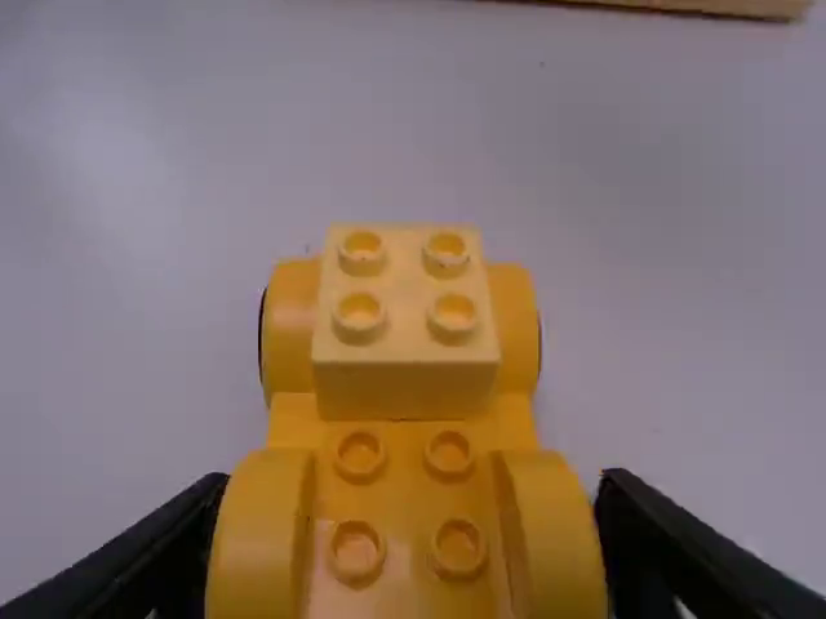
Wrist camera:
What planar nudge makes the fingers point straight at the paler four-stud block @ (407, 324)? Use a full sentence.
The gripper is lined up with the paler four-stud block @ (407, 324) once it moves 0.2 cm to the left and 3.2 cm up.
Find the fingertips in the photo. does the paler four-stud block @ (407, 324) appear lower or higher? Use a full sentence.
In the photo, the paler four-stud block @ (407, 324) appears higher than the fingertips.
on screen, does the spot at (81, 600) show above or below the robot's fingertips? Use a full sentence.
The spot at (81, 600) appears below the robot's fingertips in the frame.
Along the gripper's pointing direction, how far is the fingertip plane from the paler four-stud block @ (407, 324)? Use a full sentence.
Along the gripper's pointing direction, the paler four-stud block @ (407, 324) lies ahead of the fingertips by 1.1 cm.
